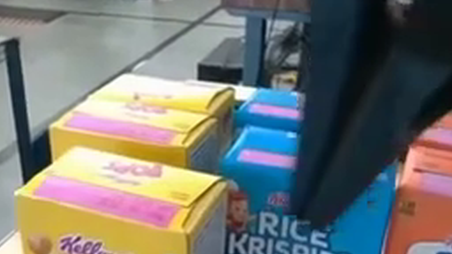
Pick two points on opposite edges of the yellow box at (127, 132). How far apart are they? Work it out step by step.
Real size ≈ 8.0 cm
Opposite edges: (52, 126), (217, 141)
Apparent size = √((217 − 52)² + (141 − 126)²) = 166 px
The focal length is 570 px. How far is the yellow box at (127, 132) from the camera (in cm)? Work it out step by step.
Distance = focal length × real size / apparent size = 570 × 8.0 / 166 = 27.5 cm
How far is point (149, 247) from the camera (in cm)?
20.7
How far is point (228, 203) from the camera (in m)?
0.250
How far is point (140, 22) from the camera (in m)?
4.907
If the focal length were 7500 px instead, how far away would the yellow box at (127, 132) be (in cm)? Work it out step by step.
Distance = focal length × real size / apparent size = 7500 × 8.0 / 166 = 361.4 cm
